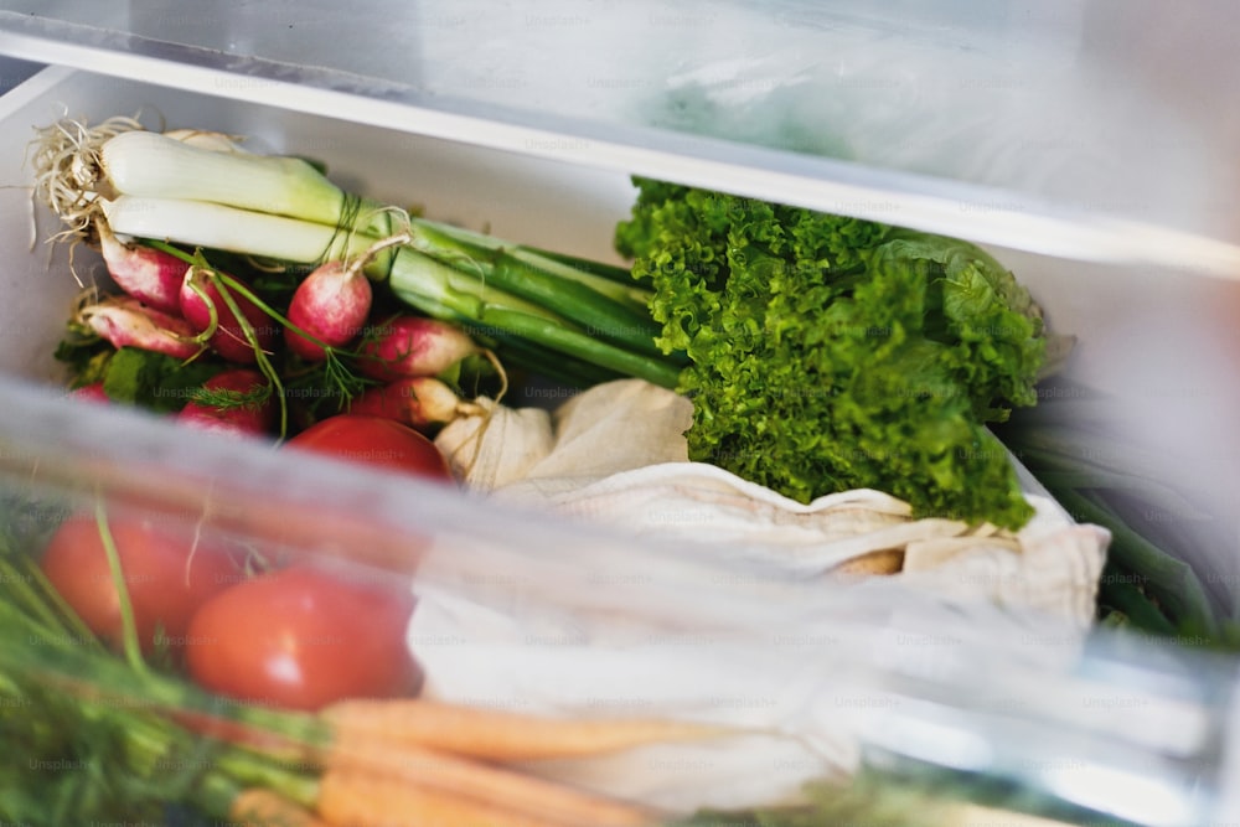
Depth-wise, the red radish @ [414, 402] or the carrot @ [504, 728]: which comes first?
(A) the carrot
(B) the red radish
A
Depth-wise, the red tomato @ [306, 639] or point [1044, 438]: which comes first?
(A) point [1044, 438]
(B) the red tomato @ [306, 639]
B
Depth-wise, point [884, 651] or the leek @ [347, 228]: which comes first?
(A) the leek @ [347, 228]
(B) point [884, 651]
B
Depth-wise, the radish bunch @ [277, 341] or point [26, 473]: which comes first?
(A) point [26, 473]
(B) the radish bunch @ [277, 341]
A
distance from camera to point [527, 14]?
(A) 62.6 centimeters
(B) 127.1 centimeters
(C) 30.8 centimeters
A
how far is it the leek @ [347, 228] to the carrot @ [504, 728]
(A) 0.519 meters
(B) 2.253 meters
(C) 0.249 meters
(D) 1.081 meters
C
